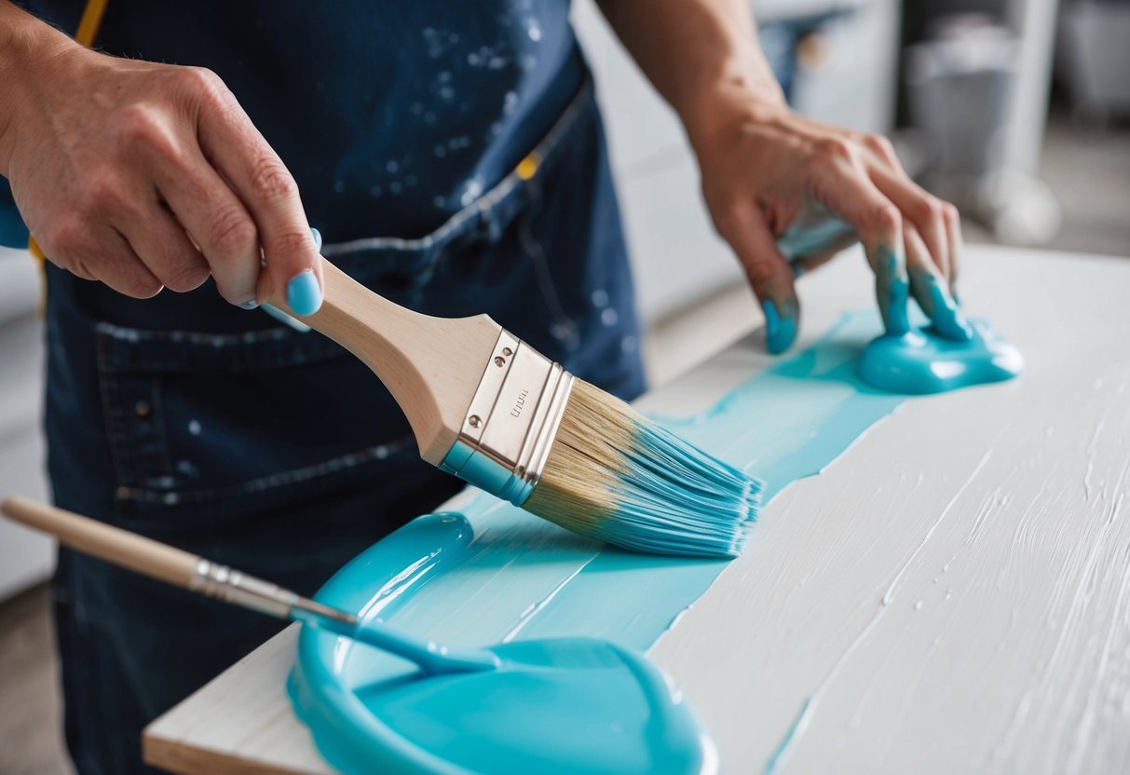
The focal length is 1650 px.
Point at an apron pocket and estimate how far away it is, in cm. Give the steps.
Pixel: (237, 418)
Endpoints: (107, 418), (406, 420)
Size in the image = √((406 - 107)² + (420 - 418)²) = 299 px
Real size ≈ 12.2 cm
Distance = focal length × real size / size in the image = 1650 × 12.2 / 299 = 67.3 cm
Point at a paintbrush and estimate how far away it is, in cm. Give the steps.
Pixel: (539, 428)
Endpoints: (271, 300), (742, 540)
Size in the image = √((742 - 271)² + (540 - 300)²) = 529 px
Real size ≈ 18.2 cm
Distance = focal length × real size / size in the image = 1650 × 18.2 / 529 = 56.8 cm
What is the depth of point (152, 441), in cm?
67.1
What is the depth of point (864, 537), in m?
0.58
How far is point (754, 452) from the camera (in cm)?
64.6
